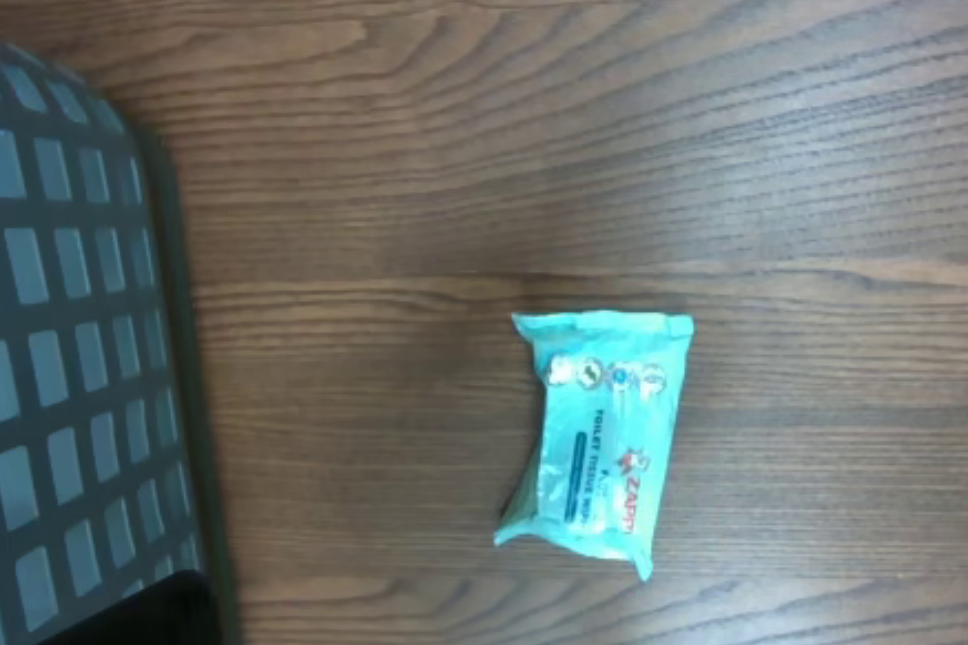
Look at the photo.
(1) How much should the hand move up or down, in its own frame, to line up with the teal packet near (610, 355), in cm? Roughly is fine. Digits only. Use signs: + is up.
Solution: -8
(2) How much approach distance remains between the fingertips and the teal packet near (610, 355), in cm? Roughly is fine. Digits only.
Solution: 24
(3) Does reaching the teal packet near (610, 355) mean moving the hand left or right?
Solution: right
